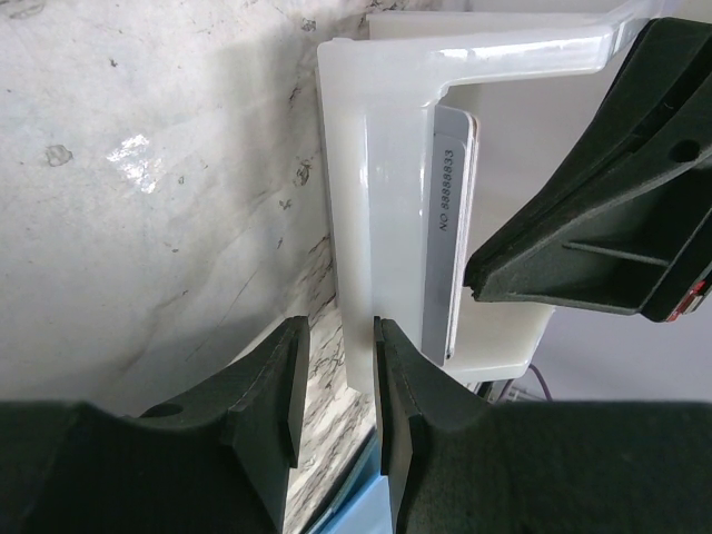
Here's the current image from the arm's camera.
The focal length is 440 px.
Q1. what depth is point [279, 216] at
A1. 5.6 inches.

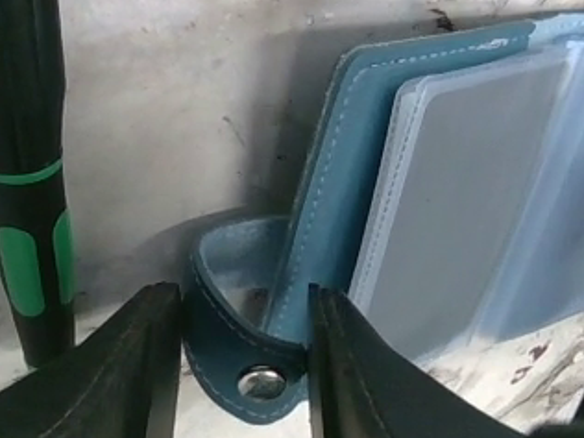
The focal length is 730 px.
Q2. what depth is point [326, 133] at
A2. 5.3 inches.

